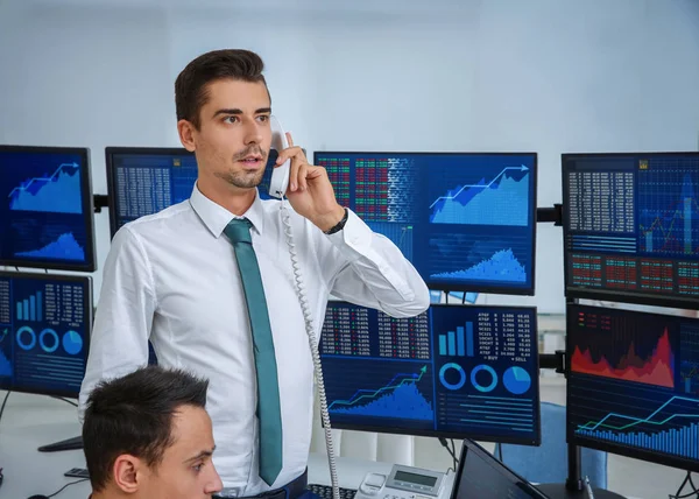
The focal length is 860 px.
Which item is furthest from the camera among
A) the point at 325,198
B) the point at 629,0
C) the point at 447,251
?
the point at 629,0

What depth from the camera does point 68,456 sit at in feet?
7.98

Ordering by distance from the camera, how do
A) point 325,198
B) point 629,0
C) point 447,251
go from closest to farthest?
point 325,198 → point 447,251 → point 629,0

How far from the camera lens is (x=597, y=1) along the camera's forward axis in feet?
13.5

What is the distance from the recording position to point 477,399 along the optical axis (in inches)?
82.6

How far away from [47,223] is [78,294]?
219 mm

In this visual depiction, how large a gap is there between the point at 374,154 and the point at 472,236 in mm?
306

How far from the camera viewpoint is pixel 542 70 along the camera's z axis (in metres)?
4.22

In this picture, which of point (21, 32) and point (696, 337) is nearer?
point (696, 337)

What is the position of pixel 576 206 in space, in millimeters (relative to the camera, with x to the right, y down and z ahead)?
(514, -96, 1946)

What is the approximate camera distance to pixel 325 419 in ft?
6.42

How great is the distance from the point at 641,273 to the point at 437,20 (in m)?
2.68

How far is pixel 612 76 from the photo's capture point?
4.14 meters

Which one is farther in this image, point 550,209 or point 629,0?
point 629,0

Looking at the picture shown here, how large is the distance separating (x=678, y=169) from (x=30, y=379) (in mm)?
1817

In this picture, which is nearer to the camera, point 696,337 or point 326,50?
point 696,337

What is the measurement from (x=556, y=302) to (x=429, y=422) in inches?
91.1

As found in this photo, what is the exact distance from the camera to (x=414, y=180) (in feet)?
6.73

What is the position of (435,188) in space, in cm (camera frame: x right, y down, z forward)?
(20, -15, 204)

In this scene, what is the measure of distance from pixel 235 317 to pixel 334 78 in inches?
114

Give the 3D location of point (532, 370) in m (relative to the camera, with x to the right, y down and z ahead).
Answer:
(0.44, 0.29, 2.05)

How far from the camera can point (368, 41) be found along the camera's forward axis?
439 cm

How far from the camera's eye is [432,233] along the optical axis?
2061 millimetres
